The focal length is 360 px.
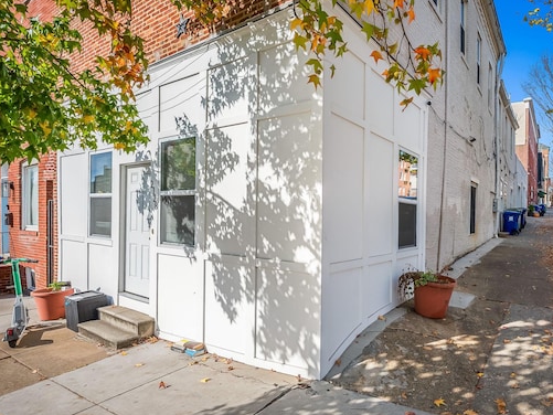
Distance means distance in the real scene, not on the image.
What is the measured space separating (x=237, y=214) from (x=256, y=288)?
96 cm

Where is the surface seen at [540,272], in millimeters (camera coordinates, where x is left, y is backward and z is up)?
(-6054, -8488, -1489)

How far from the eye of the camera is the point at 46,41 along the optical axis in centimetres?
477

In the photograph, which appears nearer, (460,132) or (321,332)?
(321,332)

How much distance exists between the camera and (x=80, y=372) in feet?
14.1

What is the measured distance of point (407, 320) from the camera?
5.33 meters

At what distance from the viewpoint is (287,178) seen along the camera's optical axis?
4.18 m

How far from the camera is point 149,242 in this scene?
5.95 meters

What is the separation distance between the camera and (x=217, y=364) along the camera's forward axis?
14.5 ft

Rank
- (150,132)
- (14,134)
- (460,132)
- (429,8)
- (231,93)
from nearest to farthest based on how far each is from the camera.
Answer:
(14,134)
(231,93)
(150,132)
(429,8)
(460,132)

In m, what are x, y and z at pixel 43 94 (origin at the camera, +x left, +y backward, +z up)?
(2.12, -3.20, 1.03)

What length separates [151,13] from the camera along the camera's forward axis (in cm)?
598

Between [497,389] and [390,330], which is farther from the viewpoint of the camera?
[390,330]

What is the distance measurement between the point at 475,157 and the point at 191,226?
34.2 feet

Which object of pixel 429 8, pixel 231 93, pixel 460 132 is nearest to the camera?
pixel 231 93

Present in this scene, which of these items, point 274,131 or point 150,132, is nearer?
point 274,131

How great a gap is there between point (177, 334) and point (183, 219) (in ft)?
5.50

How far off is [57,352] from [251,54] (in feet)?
16.0

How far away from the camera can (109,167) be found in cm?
672

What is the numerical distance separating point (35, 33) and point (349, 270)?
514 centimetres

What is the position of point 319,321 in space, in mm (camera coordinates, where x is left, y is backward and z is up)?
(-455, -3861, -1226)

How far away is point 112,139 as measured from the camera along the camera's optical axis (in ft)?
16.8

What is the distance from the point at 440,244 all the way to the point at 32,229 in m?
9.88
